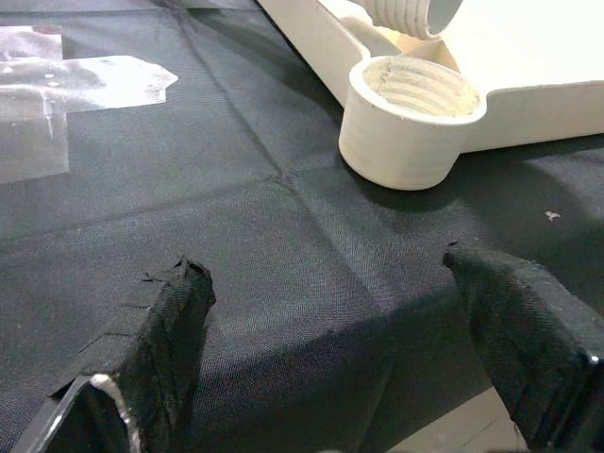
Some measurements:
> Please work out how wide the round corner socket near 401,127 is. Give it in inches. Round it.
Around 2 inches across.
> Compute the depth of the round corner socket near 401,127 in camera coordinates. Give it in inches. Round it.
The camera is 6 inches from the round corner socket near 401,127.
